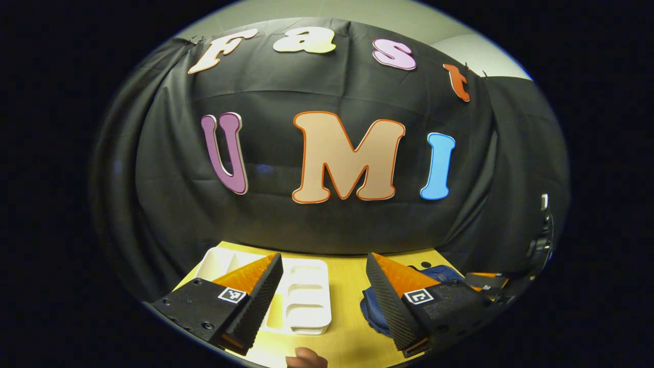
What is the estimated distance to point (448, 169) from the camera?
523 mm

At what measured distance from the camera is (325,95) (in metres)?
0.425

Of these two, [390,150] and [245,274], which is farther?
[390,150]

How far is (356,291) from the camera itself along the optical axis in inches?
19.61

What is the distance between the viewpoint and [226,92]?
401 mm

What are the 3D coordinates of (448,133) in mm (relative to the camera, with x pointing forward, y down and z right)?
(472, -237, 475)

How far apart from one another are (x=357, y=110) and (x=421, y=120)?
23.9 centimetres

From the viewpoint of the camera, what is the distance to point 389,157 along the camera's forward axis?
48.9 centimetres

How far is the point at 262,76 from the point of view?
392 millimetres

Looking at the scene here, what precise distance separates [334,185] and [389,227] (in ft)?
1.003

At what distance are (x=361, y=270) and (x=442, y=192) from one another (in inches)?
20.24

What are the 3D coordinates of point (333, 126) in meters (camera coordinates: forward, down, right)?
(0.452, -0.204, 0.023)

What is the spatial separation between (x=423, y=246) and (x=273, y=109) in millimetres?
911

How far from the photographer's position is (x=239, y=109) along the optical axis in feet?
1.401

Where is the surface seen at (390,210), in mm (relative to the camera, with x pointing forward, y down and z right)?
(569, 99, 238)

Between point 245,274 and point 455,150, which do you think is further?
point 455,150

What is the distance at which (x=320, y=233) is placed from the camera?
595mm

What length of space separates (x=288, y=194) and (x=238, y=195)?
194 mm

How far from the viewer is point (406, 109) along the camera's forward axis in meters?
0.441

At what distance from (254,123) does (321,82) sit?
0.841 feet
